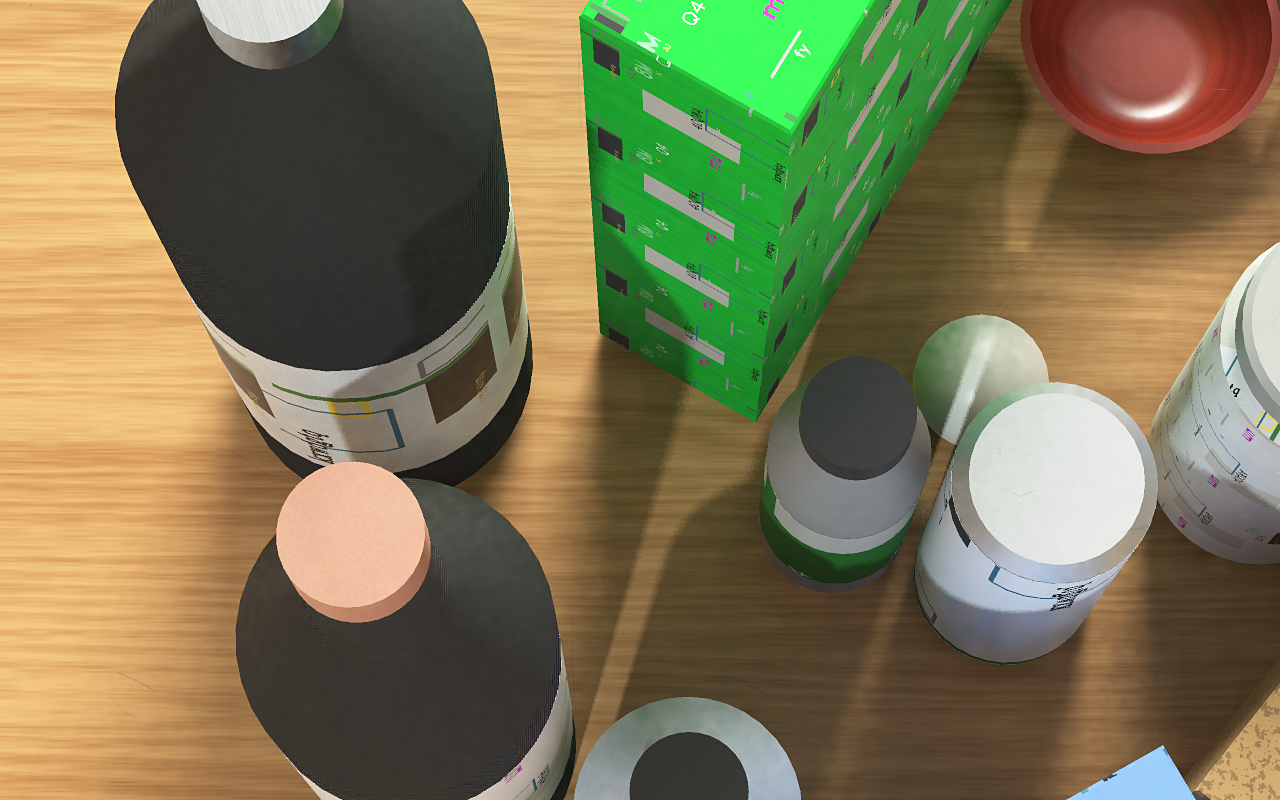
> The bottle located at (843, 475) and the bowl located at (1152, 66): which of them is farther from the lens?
The bowl
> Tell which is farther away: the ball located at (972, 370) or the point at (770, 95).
The ball located at (972, 370)
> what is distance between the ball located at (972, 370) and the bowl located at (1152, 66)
12.7 cm
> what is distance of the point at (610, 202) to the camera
82.8 cm
